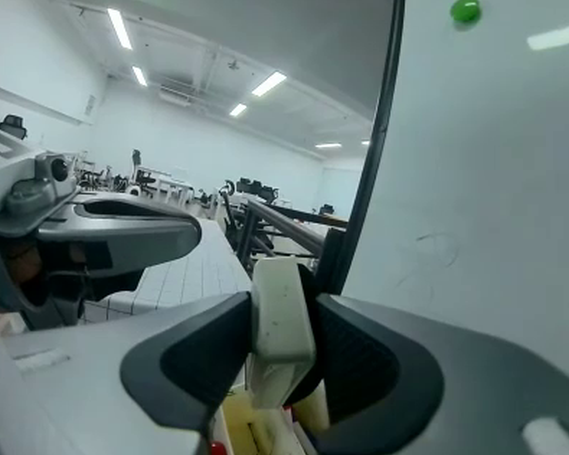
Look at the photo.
> Quick one: depth of point x=254, y=321 in millimetres? Roughly is fine.
101
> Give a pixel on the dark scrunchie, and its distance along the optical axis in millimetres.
not in this picture
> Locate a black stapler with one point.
black stapler not visible
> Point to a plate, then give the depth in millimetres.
not in view
> Could you estimate how far the eraser is from the camera in millimetres? Roughly is fine.
98
> Report the point-to-point distance between point x=226, y=255 and point x=471, y=185. Give it in millimetres. Roughly is fine.
1172
